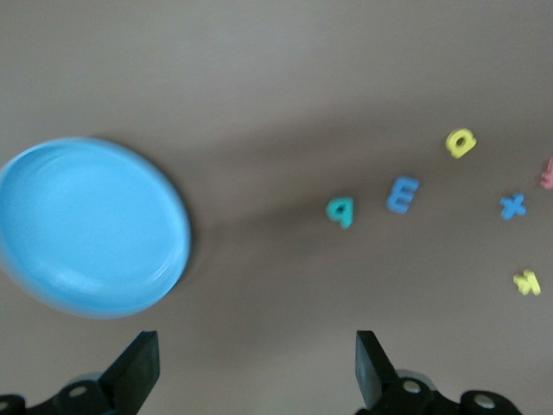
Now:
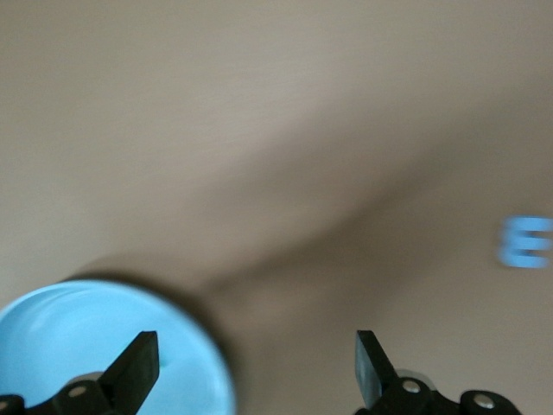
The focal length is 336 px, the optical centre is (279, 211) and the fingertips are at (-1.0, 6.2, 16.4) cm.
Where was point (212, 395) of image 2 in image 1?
[173, 258]
